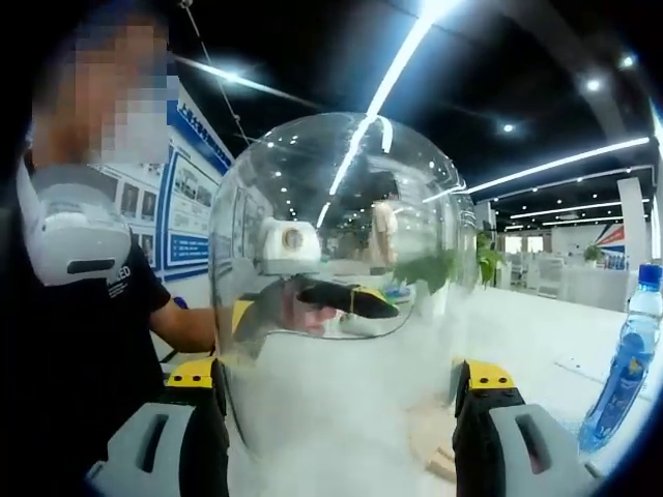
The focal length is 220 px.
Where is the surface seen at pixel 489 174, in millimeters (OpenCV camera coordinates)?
(2912, -1571, 3372)

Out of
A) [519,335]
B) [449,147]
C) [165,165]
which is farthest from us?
[449,147]

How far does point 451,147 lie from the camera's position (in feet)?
9.833

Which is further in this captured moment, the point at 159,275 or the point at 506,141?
the point at 506,141

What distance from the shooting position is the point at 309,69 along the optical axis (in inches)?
71.16

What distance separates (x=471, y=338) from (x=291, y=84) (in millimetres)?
2932

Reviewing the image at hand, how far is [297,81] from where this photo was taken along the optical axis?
1989 millimetres

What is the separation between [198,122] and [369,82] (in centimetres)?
200.4

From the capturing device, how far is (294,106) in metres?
2.447

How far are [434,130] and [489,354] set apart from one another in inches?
131.62

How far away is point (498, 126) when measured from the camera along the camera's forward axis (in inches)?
83.89

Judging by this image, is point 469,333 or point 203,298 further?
point 203,298

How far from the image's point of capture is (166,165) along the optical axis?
134.3 centimetres

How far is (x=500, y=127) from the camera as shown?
83.98 inches

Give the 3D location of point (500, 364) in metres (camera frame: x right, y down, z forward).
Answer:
(0.310, 0.214, 0.301)

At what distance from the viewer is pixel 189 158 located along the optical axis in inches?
67.99

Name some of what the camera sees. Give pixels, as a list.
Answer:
- clear dome cover (337,269)
- dark shirt (78,342)

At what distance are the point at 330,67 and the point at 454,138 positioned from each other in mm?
2137
